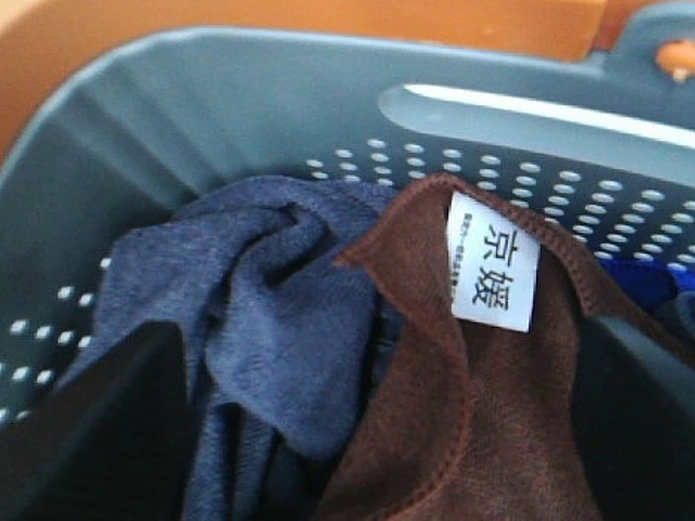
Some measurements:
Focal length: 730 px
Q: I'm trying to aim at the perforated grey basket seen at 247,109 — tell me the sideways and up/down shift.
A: left: 32 millimetres and up: 23 millimetres
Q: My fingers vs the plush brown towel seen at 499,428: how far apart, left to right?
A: right: 34 millimetres
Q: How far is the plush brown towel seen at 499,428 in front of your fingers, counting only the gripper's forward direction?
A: 61 millimetres
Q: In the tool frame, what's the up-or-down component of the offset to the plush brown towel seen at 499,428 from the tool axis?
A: down: 62 millimetres
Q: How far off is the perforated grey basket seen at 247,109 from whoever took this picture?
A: 185 millimetres
